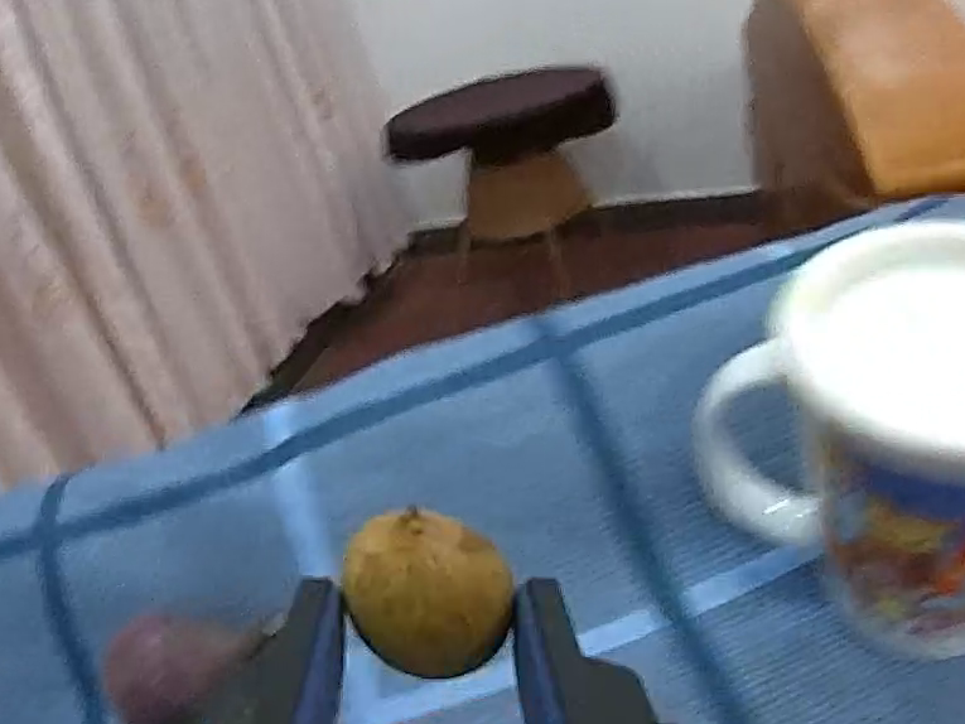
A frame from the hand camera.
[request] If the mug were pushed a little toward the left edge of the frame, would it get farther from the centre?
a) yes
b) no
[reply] b
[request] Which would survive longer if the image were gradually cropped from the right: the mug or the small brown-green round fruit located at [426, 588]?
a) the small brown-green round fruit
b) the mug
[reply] a
